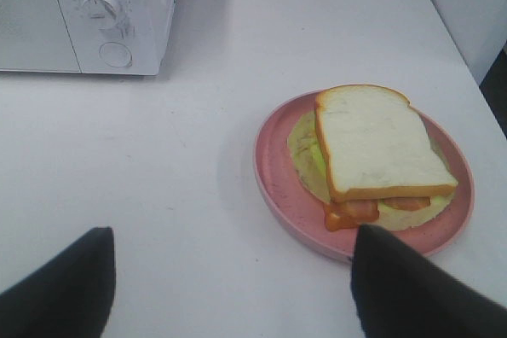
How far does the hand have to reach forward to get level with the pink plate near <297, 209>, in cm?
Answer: Approx. 25.7 centimetres.
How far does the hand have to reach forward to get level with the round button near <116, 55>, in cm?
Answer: Approx. 40.0 centimetres.
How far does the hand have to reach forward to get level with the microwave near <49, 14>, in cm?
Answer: Approx. 37.9 centimetres.
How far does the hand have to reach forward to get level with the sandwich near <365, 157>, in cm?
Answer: Approx. 25.8 centimetres.
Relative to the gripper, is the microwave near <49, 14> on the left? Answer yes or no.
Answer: yes
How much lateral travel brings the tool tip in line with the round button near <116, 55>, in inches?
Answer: 5.0 inches left to line up with the round button near <116, 55>.
